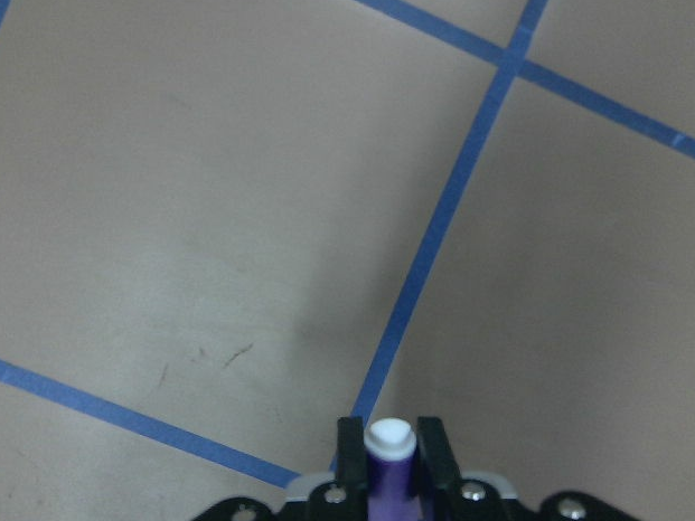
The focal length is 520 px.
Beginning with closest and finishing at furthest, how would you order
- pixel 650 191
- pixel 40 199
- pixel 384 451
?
pixel 384 451 → pixel 40 199 → pixel 650 191

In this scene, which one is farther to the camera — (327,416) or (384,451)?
(327,416)

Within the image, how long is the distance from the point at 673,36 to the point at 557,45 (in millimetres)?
64

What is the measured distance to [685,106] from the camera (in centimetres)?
27.6

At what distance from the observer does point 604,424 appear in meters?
0.277

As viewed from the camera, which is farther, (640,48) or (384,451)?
(640,48)

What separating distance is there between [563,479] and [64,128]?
313 mm

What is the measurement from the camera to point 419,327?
0.268 metres

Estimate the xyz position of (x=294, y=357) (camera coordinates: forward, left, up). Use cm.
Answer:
(26.4, 2.7, -4.9)

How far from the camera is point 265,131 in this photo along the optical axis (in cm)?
26.0

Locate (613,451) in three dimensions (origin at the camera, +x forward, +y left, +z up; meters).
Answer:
(0.277, -0.143, -0.103)

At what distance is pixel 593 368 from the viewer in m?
0.276

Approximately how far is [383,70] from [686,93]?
163 millimetres

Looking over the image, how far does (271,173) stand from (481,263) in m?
0.117

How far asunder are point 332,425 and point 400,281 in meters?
0.082

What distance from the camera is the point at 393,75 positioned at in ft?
0.867

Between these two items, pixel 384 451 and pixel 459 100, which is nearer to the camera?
pixel 384 451

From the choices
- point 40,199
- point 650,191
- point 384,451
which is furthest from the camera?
point 650,191

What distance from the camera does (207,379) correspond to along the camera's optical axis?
0.857 feet

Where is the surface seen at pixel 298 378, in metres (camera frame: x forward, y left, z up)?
(0.265, 0.025, -0.060)

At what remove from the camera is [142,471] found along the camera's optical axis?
0.260m

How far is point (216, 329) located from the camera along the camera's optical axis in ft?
0.857

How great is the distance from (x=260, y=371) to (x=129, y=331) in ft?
0.222
